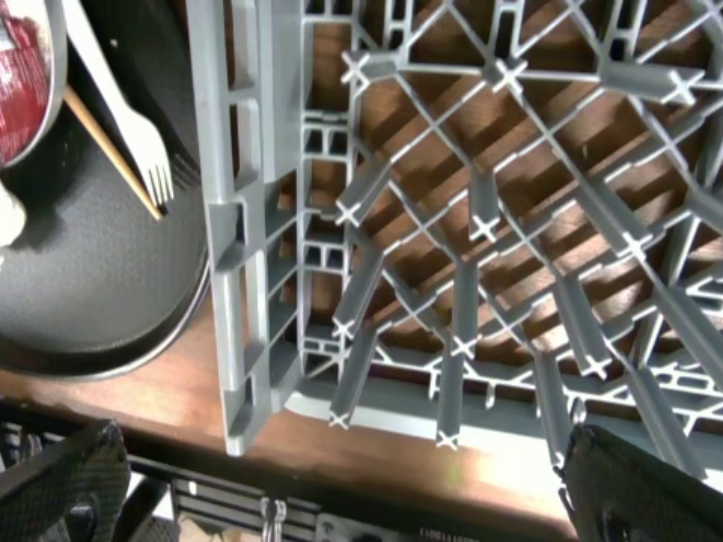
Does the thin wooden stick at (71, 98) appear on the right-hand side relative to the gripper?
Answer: No.
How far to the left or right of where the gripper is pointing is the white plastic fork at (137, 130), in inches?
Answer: Left by 5.0in.
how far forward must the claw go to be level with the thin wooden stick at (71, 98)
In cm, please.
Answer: 24.1cm.
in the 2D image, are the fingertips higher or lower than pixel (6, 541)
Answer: Higher.
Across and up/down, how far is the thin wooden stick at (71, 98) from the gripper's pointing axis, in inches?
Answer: Left by 6.7in, up by 1.7in.
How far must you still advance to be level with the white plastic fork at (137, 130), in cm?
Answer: 22.9cm.
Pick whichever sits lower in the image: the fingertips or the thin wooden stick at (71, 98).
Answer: The fingertips.
